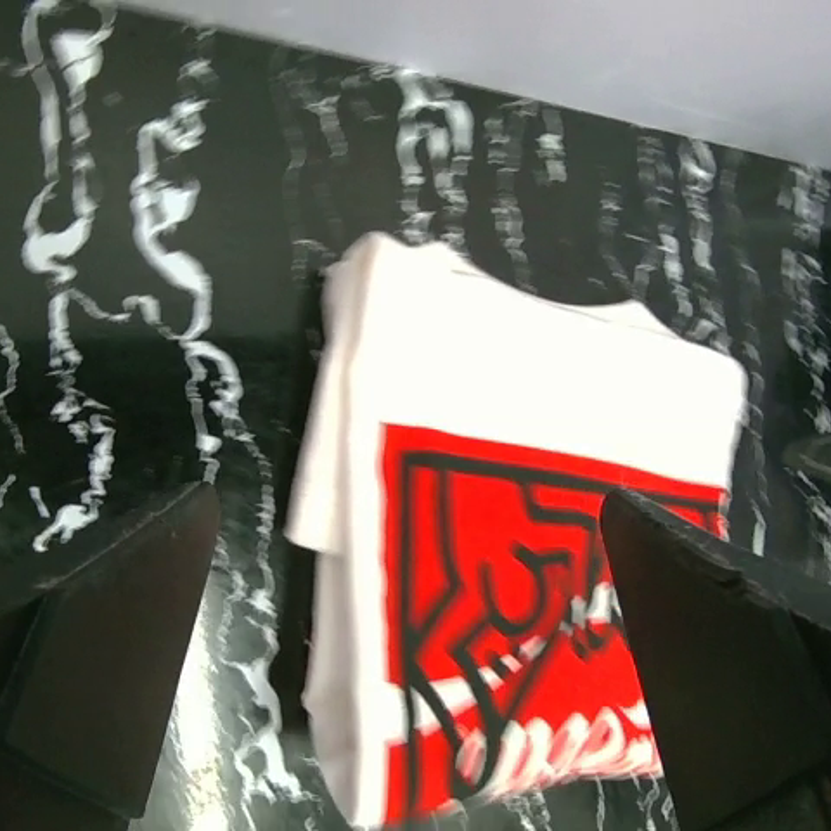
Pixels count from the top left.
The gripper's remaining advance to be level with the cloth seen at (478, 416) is 11.5 centimetres.
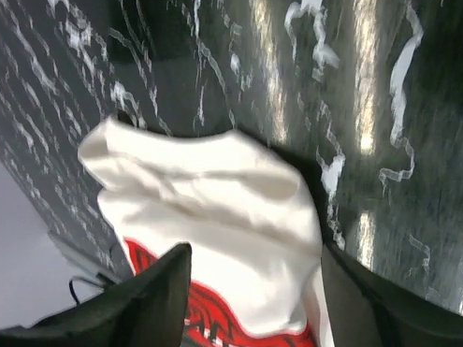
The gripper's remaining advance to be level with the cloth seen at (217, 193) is 10.6 centimetres.
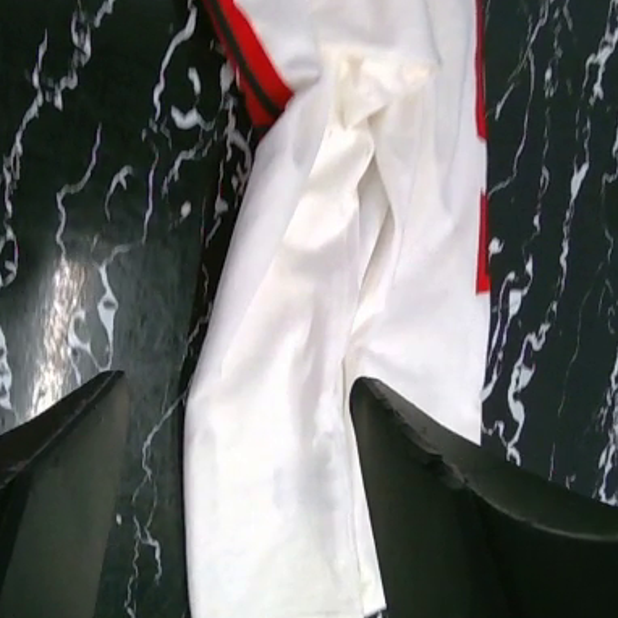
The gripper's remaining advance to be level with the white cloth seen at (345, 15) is 26.1 centimetres.
